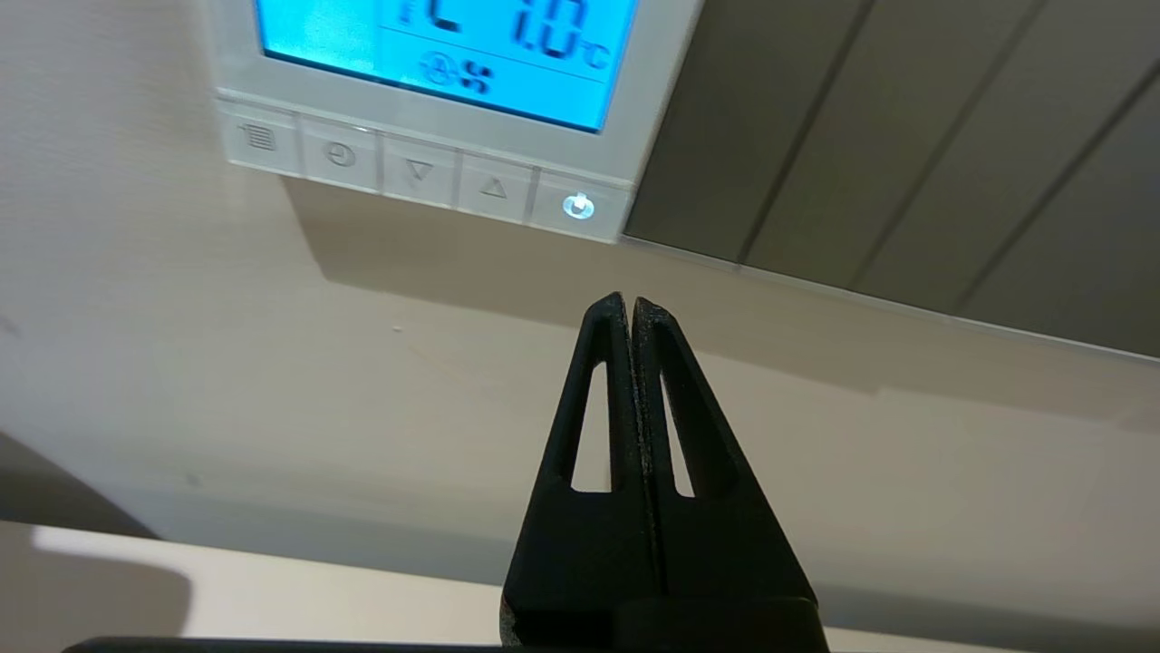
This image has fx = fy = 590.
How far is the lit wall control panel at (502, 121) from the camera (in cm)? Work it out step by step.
Physical span ~ 8.7 cm
Edges: (220, 121), (660, 121)
Apparent span = 660 - 220 = 440 px
Distance from the camera = focal length * physical span / apparent span = 590 * 8.7 / 440 = 11.7 cm
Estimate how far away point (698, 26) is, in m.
0.11
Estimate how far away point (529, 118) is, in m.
0.11
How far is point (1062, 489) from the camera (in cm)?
22.9
